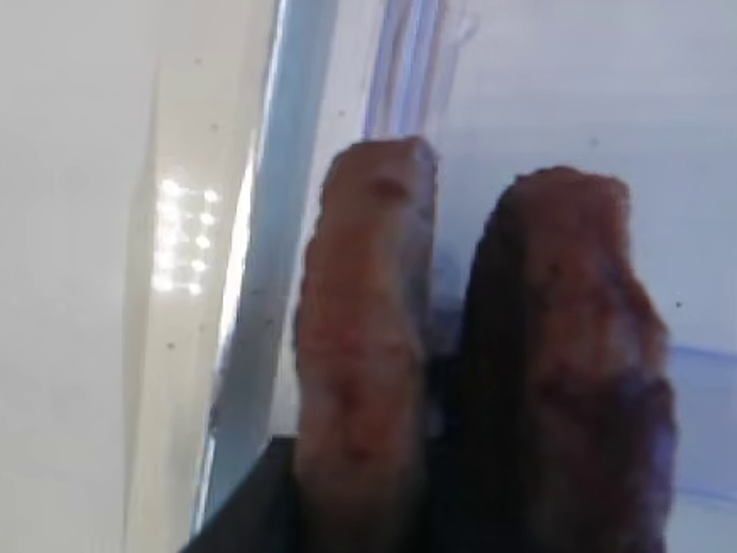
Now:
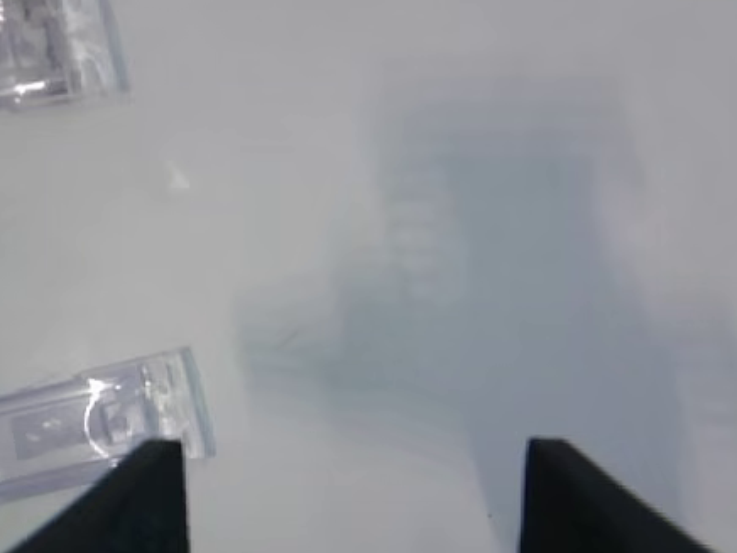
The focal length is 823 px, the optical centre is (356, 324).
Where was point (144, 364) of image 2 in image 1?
out of view
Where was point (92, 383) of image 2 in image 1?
out of view
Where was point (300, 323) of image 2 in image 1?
out of view
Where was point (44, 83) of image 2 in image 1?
out of view
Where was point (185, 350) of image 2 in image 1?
out of view
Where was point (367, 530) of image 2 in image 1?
out of view
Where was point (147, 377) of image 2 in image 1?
out of view
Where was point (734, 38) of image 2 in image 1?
out of view
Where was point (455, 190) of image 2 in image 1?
out of view
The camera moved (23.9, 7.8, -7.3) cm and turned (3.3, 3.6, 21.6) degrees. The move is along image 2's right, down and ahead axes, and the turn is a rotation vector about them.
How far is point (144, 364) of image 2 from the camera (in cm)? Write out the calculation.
In image 1: out of view, so can't triangulate
Depth ≈ 27.4 cm
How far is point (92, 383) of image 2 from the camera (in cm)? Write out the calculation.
In image 1: out of view, so can't triangulate
Depth ≈ 27.3 cm
